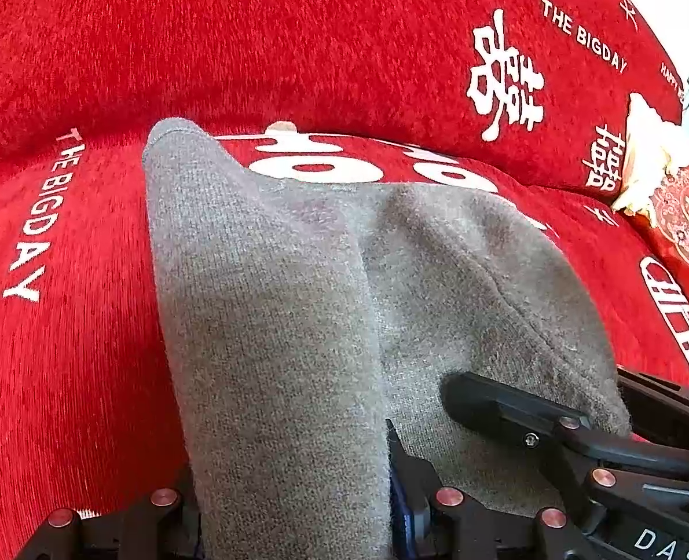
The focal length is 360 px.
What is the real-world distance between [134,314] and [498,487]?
0.193 meters

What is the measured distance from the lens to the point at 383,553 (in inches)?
2.57

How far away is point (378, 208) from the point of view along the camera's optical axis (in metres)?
0.196

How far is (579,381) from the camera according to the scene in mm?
110

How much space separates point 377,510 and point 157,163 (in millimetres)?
157

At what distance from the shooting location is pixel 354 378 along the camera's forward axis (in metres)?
0.095

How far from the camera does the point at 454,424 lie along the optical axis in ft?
0.376

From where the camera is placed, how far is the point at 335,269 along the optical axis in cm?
10.9

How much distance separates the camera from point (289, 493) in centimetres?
6.8

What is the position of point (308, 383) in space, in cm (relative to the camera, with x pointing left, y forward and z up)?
(0.9, 8.6, -2.5)

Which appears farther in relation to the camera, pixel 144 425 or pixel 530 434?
pixel 144 425

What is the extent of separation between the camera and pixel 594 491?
0.200 feet

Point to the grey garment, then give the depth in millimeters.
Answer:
(304, 347), 90 millimeters

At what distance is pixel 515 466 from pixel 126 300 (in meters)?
0.208

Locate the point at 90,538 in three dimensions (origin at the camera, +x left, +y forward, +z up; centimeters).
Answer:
(5.6, 4.9, -5.6)

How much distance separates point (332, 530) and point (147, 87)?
0.393 m

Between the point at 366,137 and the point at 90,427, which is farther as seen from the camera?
the point at 366,137

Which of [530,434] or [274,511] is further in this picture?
[530,434]
